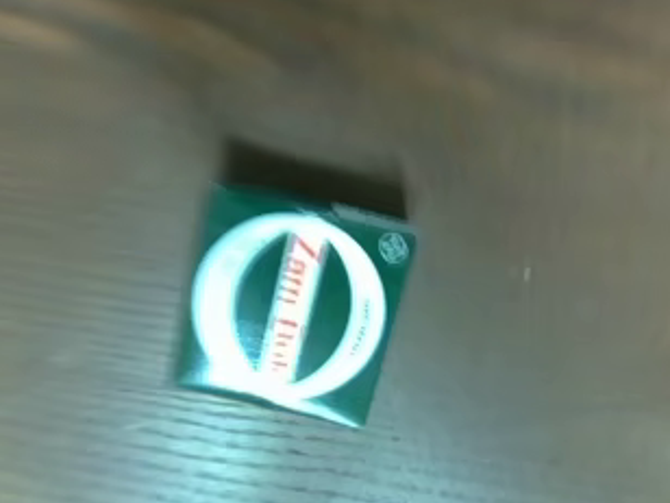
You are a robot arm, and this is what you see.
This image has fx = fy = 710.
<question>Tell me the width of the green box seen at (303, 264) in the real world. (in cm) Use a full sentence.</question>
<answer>The real-world width of the green box seen at (303, 264) is close to 6 centimeters.</answer>
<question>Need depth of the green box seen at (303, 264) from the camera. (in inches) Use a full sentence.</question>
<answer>The green box seen at (303, 264) is at a depth of 8 inches.</answer>
